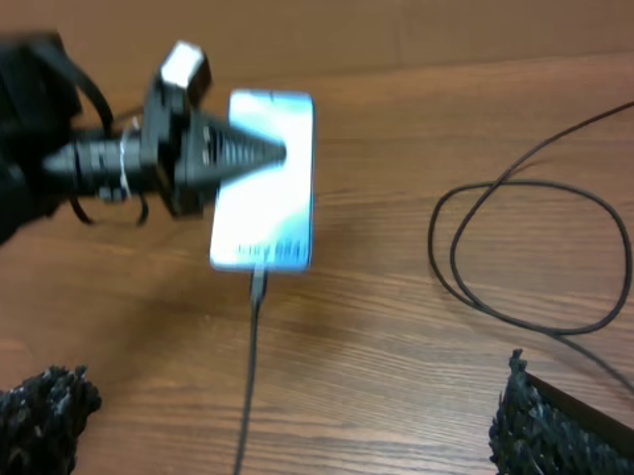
> Camera-wise, pixel <359, 67> or pixel <481, 383>, which is closer?
Pixel <481, 383>
> How much is the distance from pixel <398, 40> to pixel <38, 413>?
Approximately 27.1 inches
> Say whether pixel <592, 226> is located less than 28 inches from the camera that shot this.
Yes
> Pixel <32, 211>: less than 21 inches from camera?
Yes
